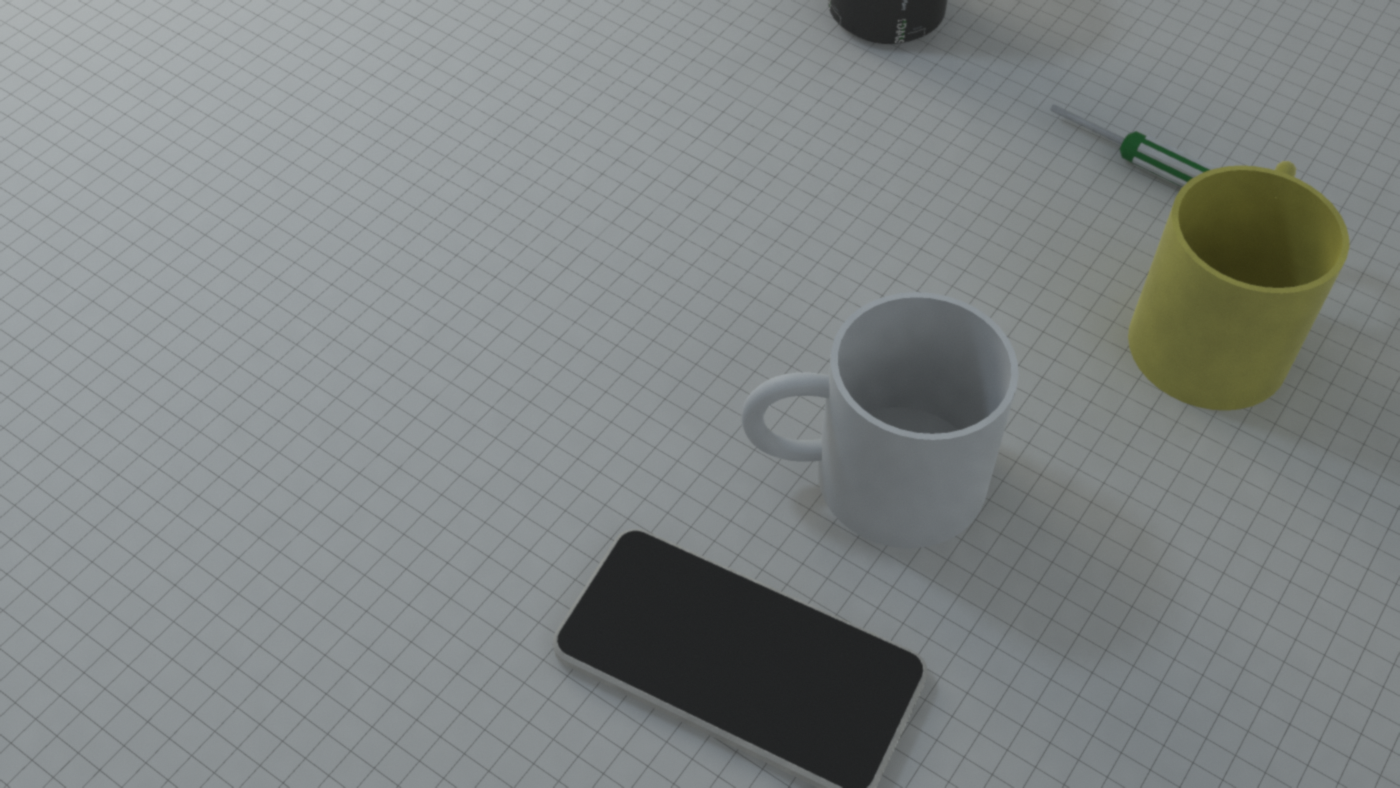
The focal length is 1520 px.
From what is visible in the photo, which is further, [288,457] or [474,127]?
[474,127]

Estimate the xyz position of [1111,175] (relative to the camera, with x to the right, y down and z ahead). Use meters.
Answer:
(0.224, -0.119, 0.830)

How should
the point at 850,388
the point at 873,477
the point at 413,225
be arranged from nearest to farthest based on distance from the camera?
1. the point at 873,477
2. the point at 850,388
3. the point at 413,225

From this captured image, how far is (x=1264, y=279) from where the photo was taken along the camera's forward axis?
75.5 centimetres

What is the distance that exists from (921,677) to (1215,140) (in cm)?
38.4

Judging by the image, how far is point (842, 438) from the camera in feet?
2.138

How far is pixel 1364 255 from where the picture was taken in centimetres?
79.5

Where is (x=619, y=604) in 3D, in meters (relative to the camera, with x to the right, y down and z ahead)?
(-0.035, 0.091, 0.661)

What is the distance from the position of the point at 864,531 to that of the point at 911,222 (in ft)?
0.653

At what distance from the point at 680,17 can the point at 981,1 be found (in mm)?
182

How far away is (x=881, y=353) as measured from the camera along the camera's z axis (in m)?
0.694

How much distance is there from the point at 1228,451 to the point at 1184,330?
0.064 m

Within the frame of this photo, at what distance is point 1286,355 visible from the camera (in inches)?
27.92

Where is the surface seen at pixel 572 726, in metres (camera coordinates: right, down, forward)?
(-0.053, 0.139, 0.635)

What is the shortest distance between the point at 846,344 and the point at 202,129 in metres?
0.408

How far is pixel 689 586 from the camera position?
0.666 m

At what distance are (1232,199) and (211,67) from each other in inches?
22.26

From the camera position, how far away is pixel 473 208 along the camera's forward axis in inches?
32.02

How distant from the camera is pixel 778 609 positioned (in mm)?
659

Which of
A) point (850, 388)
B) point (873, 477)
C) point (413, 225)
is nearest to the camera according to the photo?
point (873, 477)

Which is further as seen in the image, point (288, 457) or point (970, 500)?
point (288, 457)

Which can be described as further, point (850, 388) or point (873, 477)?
point (850, 388)

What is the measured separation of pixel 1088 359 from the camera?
753 mm
